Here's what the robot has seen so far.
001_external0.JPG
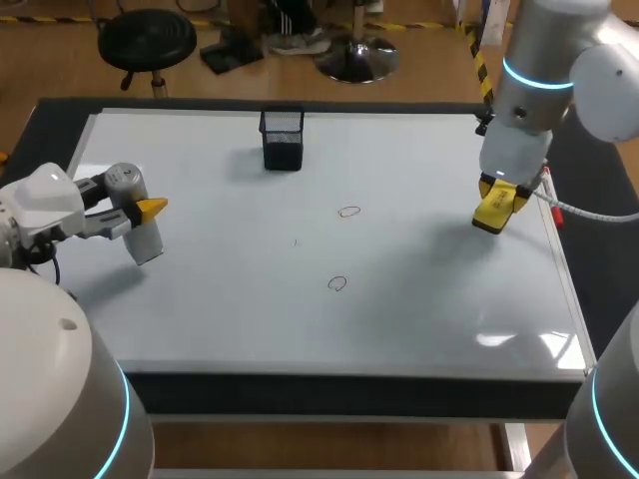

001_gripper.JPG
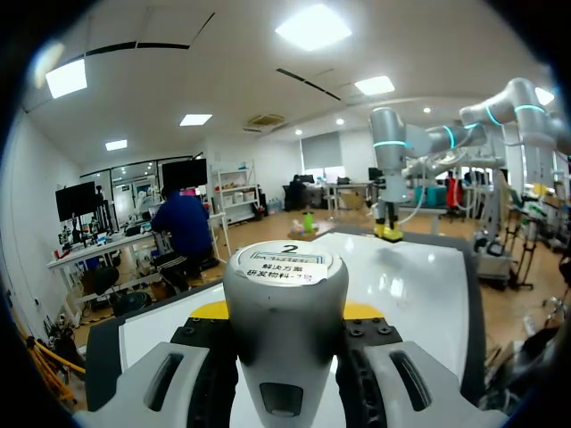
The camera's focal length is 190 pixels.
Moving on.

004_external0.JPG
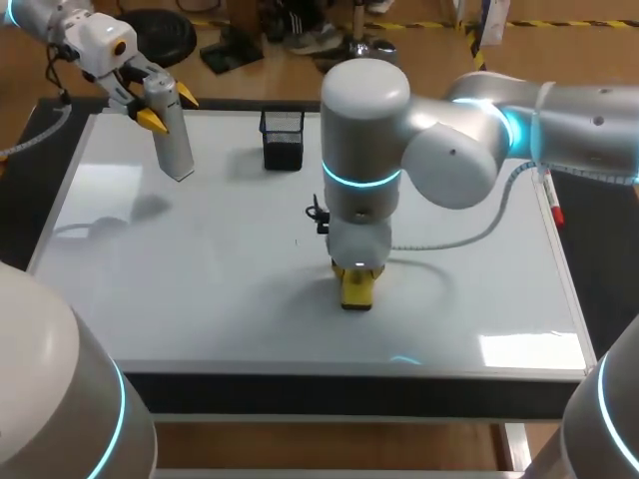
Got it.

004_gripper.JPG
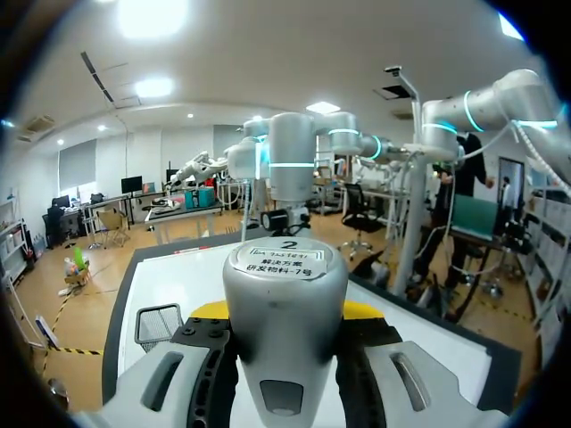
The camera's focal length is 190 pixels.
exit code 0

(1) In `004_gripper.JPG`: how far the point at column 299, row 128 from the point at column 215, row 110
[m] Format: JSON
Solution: {"value_m": 4.26}
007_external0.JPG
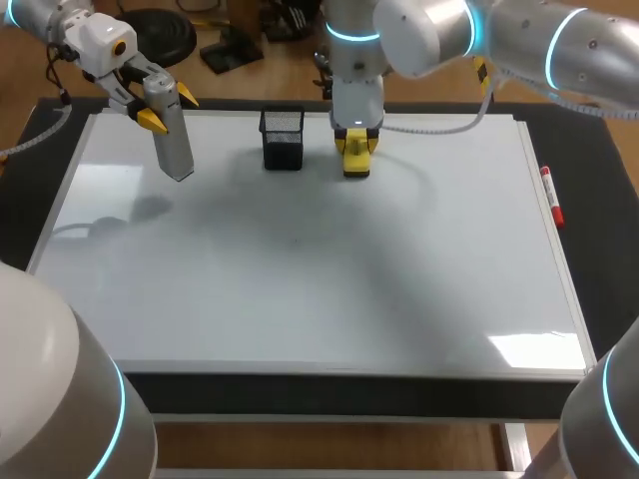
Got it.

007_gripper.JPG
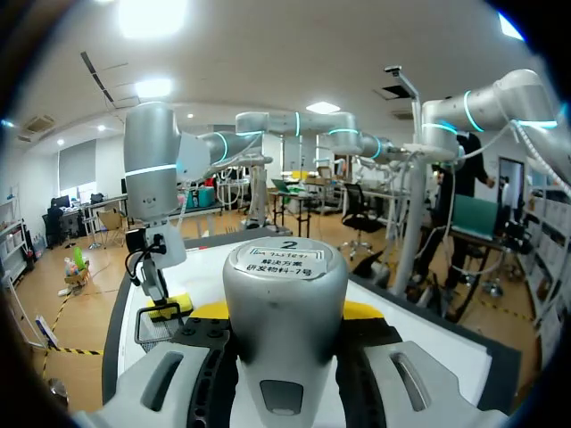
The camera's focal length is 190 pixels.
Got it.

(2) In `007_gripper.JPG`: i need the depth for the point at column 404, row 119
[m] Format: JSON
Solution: {"value_m": 3.55}
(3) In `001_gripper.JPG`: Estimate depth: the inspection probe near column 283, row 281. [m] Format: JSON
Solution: {"value_m": 0.06}
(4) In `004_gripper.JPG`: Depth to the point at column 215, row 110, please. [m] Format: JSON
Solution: {"value_m": 3.49}
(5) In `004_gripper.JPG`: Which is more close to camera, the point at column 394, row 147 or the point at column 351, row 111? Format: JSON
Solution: {"value": "point at column 394, row 147"}
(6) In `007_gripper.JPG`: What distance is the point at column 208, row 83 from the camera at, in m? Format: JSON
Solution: {"value_m": 2.33}
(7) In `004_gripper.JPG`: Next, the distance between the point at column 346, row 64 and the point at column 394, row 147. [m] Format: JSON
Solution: {"value_m": 2.10}
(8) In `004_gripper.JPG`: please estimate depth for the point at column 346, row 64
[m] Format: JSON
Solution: {"value_m": 1.89}
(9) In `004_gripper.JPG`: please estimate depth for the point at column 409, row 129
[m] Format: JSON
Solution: {"value_m": 3.55}
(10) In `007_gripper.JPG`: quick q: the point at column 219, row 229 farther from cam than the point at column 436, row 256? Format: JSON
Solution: {"value": true}
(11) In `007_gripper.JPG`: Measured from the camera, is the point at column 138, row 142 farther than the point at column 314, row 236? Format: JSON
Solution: {"value": false}
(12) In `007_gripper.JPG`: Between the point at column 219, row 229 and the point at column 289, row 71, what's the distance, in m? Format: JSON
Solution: {"value_m": 2.94}
